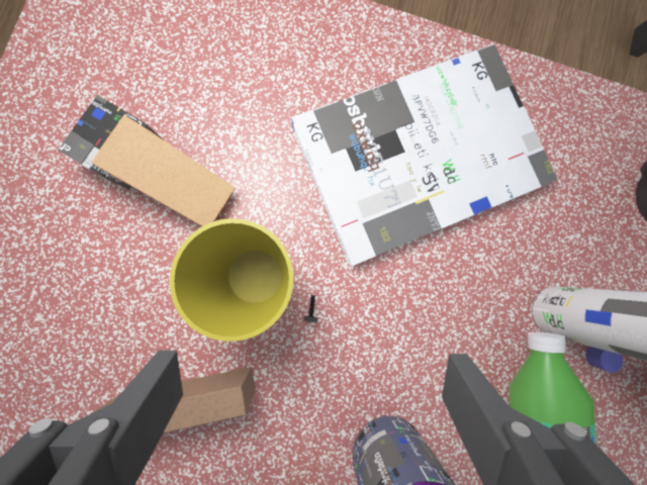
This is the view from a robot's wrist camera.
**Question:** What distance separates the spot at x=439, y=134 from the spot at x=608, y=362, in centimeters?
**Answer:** About 29.1 centimetres.

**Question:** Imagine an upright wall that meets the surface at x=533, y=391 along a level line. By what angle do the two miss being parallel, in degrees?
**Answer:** About 25°.

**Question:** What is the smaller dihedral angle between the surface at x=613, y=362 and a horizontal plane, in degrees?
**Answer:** About 0°.

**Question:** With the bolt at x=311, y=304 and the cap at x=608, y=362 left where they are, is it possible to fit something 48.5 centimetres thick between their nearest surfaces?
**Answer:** Nope.

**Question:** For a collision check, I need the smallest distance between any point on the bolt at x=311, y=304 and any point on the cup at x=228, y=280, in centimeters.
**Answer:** About 2.9 centimetres.

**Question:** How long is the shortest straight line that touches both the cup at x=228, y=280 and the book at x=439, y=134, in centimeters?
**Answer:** About 6.3 centimetres.

